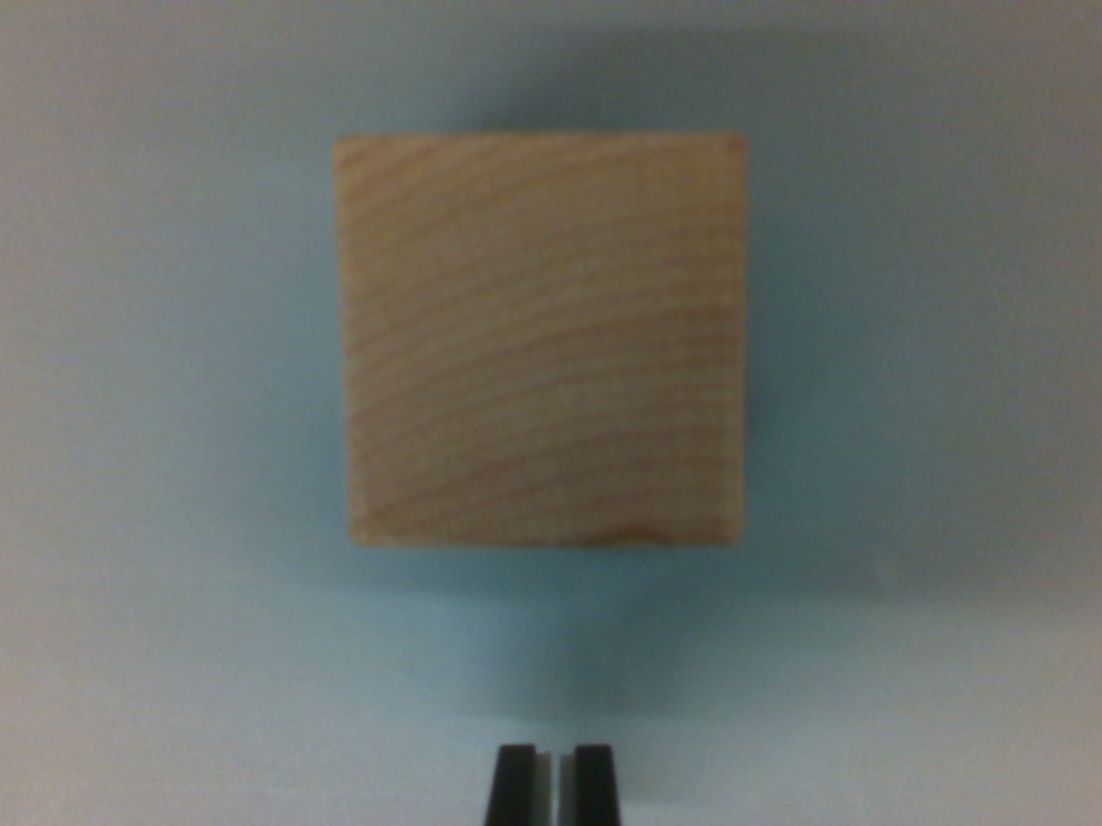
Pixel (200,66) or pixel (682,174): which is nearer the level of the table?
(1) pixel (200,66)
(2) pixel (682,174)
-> (1)
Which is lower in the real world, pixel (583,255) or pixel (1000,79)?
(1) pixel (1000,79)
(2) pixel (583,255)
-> (1)
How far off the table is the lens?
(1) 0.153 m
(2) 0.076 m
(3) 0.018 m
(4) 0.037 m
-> (1)
